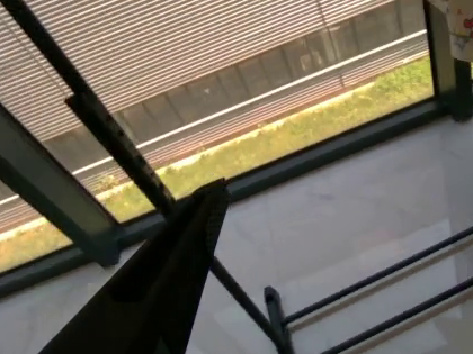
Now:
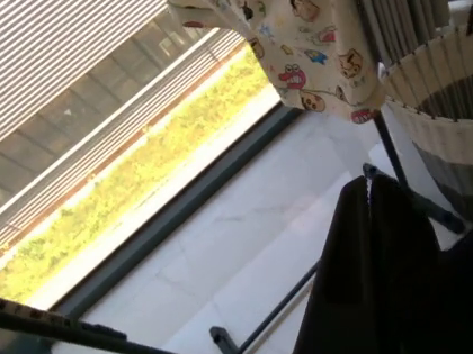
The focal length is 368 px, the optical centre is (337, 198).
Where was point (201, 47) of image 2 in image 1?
[334, 71]
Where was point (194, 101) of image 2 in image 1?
[308, 115]
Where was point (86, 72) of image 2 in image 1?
[236, 62]
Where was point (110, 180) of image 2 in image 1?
[215, 157]
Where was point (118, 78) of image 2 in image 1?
[257, 76]
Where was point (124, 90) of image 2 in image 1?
[257, 87]
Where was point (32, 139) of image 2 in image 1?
[172, 104]
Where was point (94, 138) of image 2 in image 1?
[217, 119]
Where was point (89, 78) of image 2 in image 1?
[234, 68]
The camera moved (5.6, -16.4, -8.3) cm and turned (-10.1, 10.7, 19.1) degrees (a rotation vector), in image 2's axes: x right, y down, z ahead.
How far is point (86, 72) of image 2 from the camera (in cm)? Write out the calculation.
Match in image 1: (236, 62)
Lens distortion: small
Corrected for the turn = (236, 62) rotated by (10.1, -10.7, -19.1) degrees = (87, 29)
Shift in y = 29 - 72 = -43 px
Pixels from centre = 29 - 198 = -169 px
Depth = (focal length × move down - pixels from centre × move ahead) / shift = (368 × (-16.4) - (-169) × (-8.3)) / (-43) = (-6035.2 - 1402.7) / (-43) = -7437.9 / (-43) = 173.0 cm
